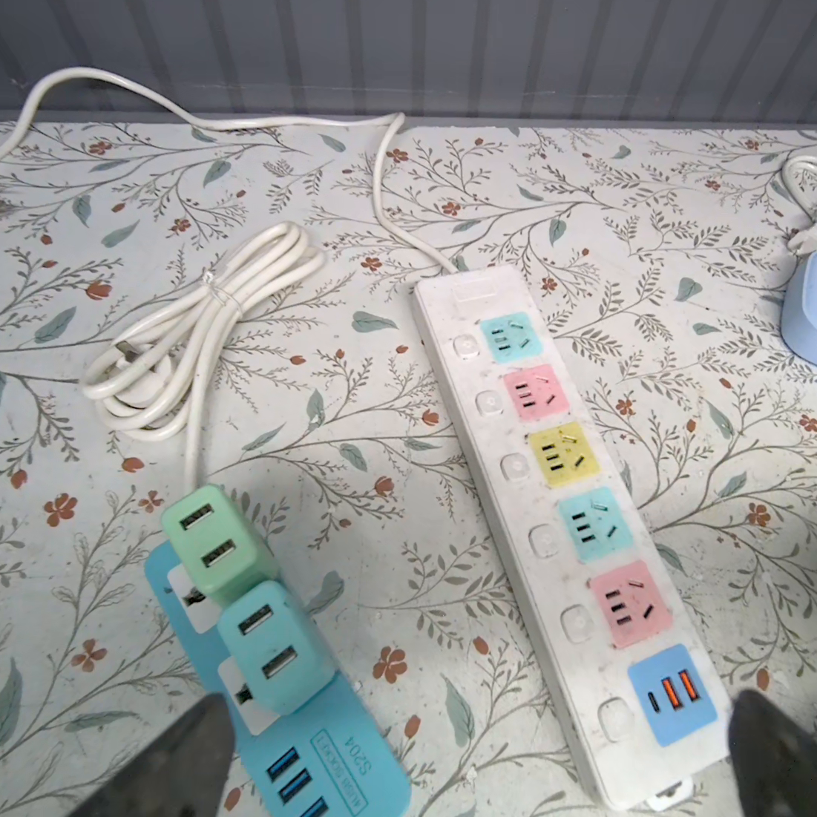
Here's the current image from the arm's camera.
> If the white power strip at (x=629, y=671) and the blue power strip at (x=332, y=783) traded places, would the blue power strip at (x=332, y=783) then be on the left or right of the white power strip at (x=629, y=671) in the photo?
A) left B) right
B)
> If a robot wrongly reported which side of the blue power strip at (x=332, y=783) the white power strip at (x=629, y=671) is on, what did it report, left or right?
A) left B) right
A)
